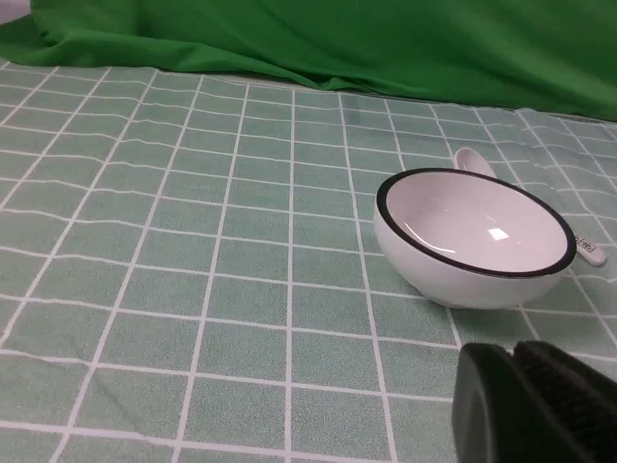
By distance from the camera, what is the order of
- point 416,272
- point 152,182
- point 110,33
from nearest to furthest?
point 416,272, point 152,182, point 110,33

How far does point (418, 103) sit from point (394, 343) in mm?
361

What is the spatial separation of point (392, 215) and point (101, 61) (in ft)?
1.26

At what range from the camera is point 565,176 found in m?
0.52

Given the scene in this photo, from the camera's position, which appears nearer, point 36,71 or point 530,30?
point 36,71

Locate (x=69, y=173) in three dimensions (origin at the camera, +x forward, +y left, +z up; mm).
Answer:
(411, 172, 41)

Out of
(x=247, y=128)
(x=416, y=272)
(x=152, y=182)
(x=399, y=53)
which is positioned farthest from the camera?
(x=399, y=53)

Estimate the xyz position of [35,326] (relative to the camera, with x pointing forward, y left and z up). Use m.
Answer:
(0.289, 0.138, -0.048)

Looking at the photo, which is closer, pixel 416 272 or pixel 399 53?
pixel 416 272

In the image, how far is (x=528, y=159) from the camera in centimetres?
53.6

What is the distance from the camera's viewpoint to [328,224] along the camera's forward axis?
40.7 centimetres

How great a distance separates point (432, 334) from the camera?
330 millimetres

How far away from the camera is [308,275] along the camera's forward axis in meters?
0.36

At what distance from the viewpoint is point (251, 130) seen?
513 mm

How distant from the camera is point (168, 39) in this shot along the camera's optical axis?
1.971ft

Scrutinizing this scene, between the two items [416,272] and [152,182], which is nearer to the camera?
[416,272]

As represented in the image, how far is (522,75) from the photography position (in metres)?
0.63

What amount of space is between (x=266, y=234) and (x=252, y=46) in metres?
0.30

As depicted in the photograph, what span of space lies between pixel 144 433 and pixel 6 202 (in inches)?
8.09

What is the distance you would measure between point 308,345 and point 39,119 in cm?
31.6

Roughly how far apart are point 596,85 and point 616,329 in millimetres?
377

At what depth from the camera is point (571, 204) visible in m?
0.48

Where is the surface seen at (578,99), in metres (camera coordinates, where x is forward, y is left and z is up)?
(0.643, -0.289, 0.142)
